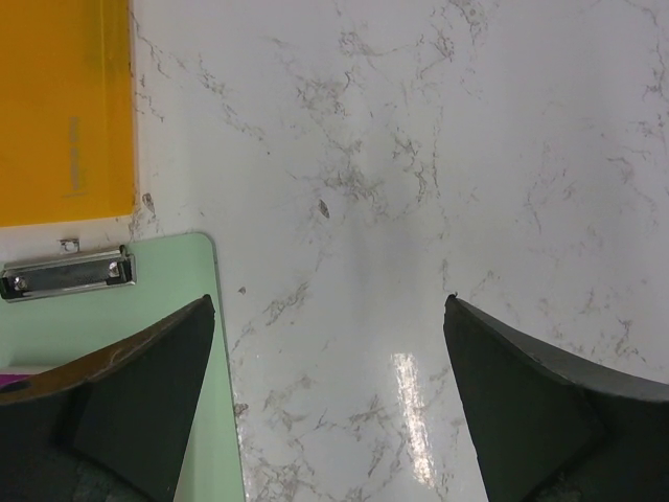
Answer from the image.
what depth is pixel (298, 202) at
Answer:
Around 11 in.
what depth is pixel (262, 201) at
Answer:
Around 11 in.
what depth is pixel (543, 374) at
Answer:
Around 3 in.
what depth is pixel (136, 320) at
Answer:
Around 11 in.
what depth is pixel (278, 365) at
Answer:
Around 11 in.
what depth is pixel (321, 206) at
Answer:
Around 11 in.
